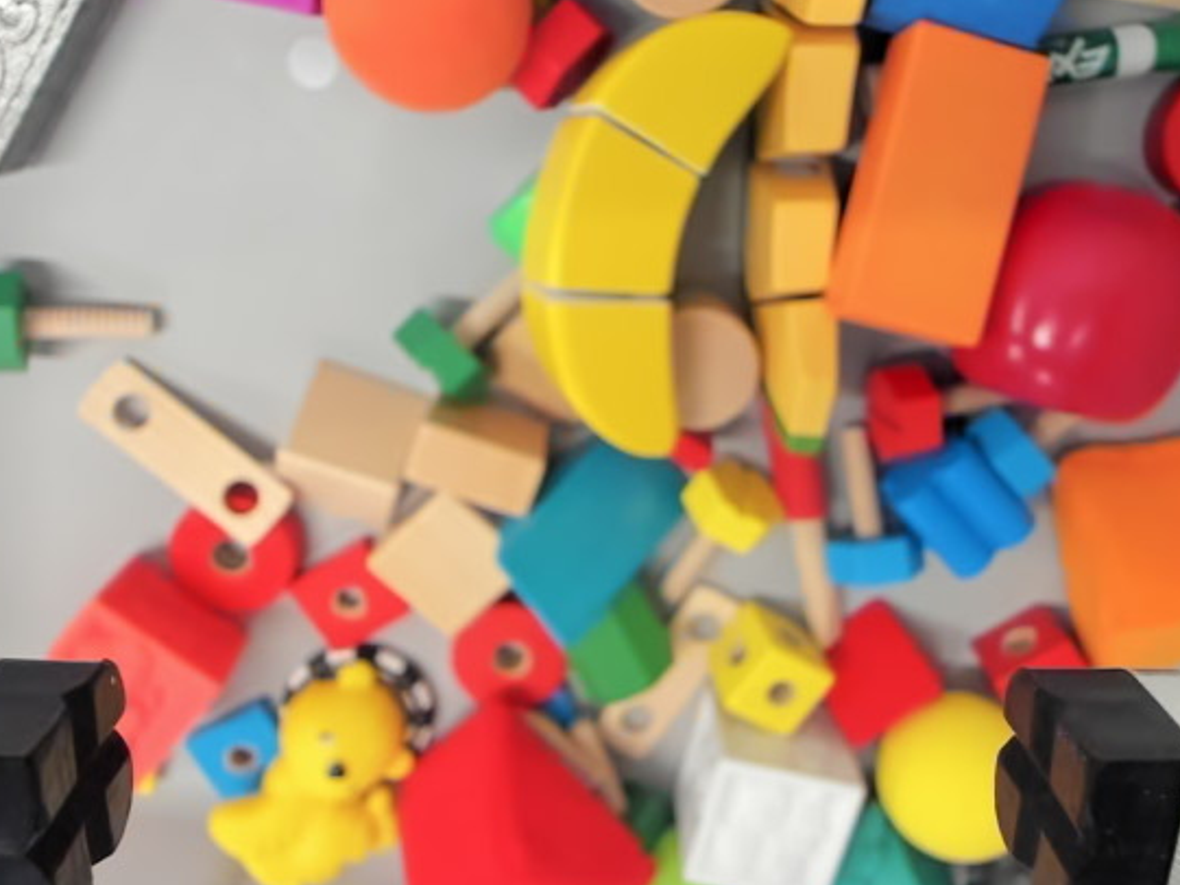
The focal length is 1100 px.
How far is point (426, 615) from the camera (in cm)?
41.7
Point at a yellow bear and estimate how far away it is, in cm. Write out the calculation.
Pixel: (319, 816)
Endpoints: (246, 868), (402, 713)
Size in pixels = sqrt((402 - 246)^2 + (868 - 713)^2) = 220 px
Physical size: about 8.1 cm
Distance = focal length * physical size / size in pixels = 1100 * 8.1 / 220 = 40.5 cm
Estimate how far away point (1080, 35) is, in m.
0.365
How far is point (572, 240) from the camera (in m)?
0.317
